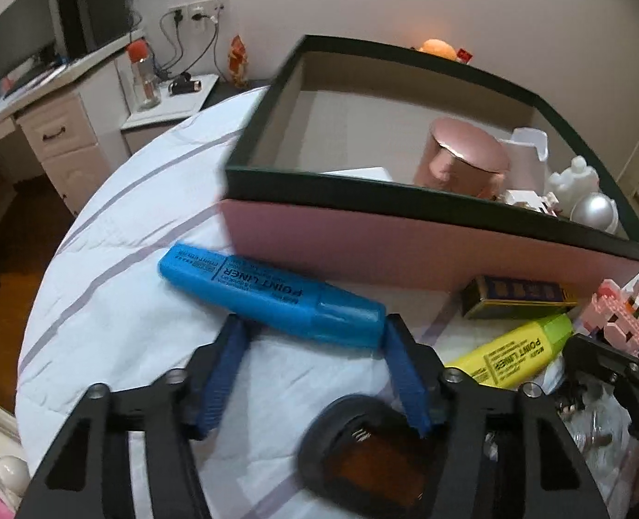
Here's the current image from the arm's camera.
Question: How far away from the viewer does pixel (425, 454) sit? Give it in inches.
Answer: 3 inches.

Question: How far is pixel (370, 127) from where the picture was taken? Give it in inches.
Answer: 8 inches.

Question: Pick the farther one: pixel (509, 175) or pixel (371, 244).
Answer: Pixel (509, 175).

